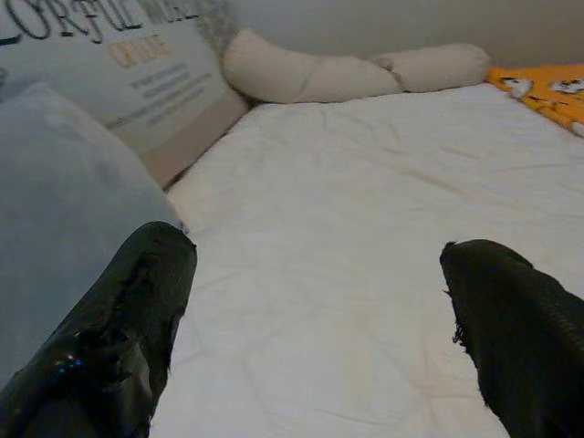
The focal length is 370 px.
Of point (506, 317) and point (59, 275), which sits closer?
point (506, 317)

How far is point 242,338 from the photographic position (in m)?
0.336

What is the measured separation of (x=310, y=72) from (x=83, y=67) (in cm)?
67.7

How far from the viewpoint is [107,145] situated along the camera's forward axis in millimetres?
424

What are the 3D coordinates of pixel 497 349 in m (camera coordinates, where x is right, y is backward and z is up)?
(0.042, -0.076, -0.027)

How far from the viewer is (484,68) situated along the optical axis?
103.0 cm

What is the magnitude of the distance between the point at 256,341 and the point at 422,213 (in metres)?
0.285

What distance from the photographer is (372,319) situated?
341 mm

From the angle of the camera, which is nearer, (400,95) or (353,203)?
(353,203)

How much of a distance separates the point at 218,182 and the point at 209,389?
0.415m

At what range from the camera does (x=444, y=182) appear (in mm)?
558

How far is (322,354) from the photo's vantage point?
0.313 m

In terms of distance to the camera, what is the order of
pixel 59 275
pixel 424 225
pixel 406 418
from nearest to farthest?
pixel 406 418 → pixel 59 275 → pixel 424 225

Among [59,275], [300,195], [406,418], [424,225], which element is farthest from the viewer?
[300,195]

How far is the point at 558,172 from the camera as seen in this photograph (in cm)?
54.2

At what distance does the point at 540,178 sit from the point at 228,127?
0.675 m

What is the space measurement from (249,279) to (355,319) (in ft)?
0.414

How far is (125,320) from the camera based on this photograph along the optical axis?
6.2 cm

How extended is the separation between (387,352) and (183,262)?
0.859 feet

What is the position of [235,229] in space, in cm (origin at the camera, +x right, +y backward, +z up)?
(-7.7, -50.7, -1.6)

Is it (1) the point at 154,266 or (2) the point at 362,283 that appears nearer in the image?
(1) the point at 154,266

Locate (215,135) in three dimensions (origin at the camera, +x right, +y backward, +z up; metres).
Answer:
(-0.177, -0.863, 0.191)

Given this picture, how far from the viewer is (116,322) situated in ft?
0.199
